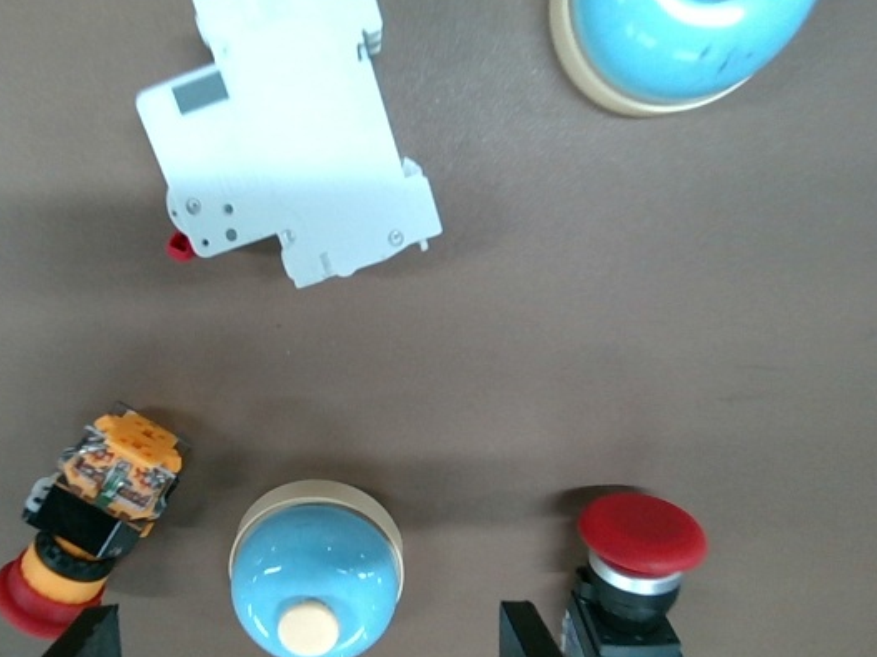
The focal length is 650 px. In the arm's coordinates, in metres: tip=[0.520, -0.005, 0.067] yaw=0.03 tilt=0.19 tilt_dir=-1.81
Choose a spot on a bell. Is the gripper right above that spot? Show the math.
Bell: at (315, 574)
Where the gripper would land: (326, 507)
Gap right in the image ~ -0.002 m
Gap up in the image ~ -0.016 m
Image right, in the arm's axes = (cos(yaw), sin(yaw)) = (cos(0.03), sin(0.03)) = (1.000, 0.030)
Image up, in the arm's axes = (-sin(yaw), cos(yaw)) = (-0.030, 1.000)
Move = gap right * image right + gap up * image up = -0.002 * (1.000, 0.030) + (-0.016) * (-0.030, 1.000) = (-0.002, -0.016) m
Goal = tip + move = (0.520, -0.005) + (-0.002, -0.016) = (0.518, -0.021) m
Distance to move = sqrt((-0.002)**2 + (-0.016)**2) = 0.016 m
Lined up (within 0.02 m)? 0.016 < 0.02, so yes
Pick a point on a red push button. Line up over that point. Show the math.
Red push button: at (631, 584)
Where the gripper would land: (326, 507)
Gap right in the image ~ 0.098 m
Gap up in the image ~ -0.017 m
Image right, in the arm's axes = (cos(yaw), sin(yaw)) = (cos(0.03), sin(0.03)) = (1.000, 0.030)
Image up, in the arm's axes = (-sin(yaw), cos(yaw)) = (-0.030, 1.000)
Move = gap right * image right + gap up * image up = 0.098 * (1.000, 0.030) + (-0.017) * (-0.030, 1.000) = (0.099, -0.014) m
Goal = tip + move = (0.520, -0.005) + (0.099, -0.014) = (0.619, -0.019) m
Distance to move = sqrt(0.099**2 + (-0.014)**2) = 0.100 m
Lined up to begin with (within 0.02 m)? 0.100 >= 0.02, so no
